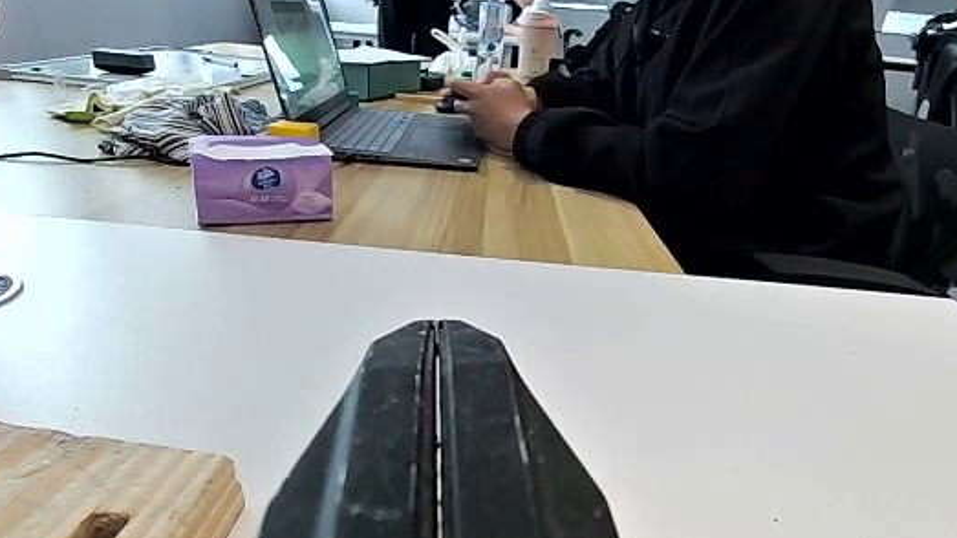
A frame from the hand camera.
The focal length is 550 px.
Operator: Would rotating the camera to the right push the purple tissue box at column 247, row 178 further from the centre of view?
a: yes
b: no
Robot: a
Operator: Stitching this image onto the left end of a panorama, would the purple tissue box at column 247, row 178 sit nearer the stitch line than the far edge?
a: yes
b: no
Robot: b
